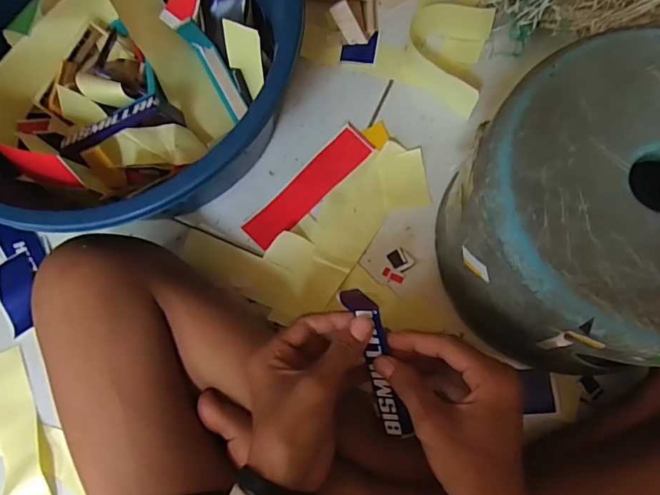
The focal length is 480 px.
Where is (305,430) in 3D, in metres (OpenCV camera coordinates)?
(-0.016, 0.122, 0.312)

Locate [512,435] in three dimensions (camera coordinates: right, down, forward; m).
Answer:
(0.118, 0.121, 0.301)

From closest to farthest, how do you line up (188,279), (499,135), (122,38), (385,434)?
(499,135) < (385,434) < (188,279) < (122,38)

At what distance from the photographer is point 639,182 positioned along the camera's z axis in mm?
315

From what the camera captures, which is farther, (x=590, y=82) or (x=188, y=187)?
(x=188, y=187)

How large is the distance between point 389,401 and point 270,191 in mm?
251

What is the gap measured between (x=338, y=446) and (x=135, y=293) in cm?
20.3

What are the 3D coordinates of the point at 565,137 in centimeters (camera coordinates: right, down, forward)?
(15.9, -7.4, 32.3)

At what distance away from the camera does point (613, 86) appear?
32.8 centimetres

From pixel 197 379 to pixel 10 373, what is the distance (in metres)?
0.24

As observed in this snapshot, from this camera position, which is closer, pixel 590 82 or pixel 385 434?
pixel 590 82

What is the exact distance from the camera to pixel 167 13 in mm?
484

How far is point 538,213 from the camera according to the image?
1.006 ft

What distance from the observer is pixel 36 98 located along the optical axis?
496 millimetres

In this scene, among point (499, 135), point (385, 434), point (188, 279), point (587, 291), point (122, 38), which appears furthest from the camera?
point (122, 38)

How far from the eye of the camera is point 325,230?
19.12 inches

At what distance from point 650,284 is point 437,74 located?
290mm

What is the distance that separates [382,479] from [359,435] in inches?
1.42

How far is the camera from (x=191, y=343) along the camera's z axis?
397 mm

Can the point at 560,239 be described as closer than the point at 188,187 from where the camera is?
Yes

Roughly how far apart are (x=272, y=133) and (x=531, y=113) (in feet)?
0.92

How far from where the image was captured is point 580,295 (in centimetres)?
29.2

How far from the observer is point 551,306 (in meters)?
0.30
